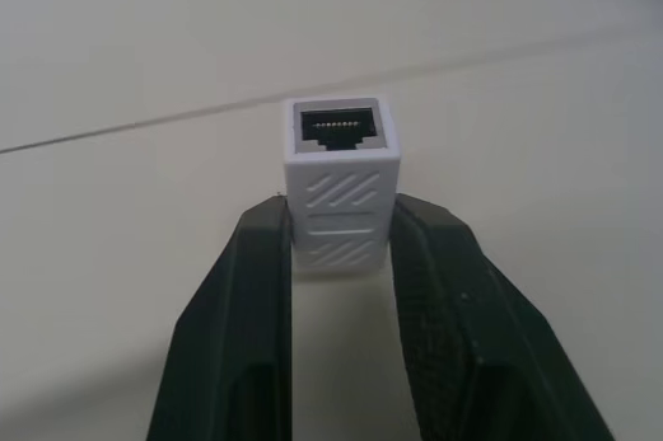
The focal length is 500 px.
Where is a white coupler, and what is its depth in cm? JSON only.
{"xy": [339, 192], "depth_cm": 9.0}
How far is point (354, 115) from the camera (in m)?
0.093
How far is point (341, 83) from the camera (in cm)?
16.6
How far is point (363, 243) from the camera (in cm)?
9.9
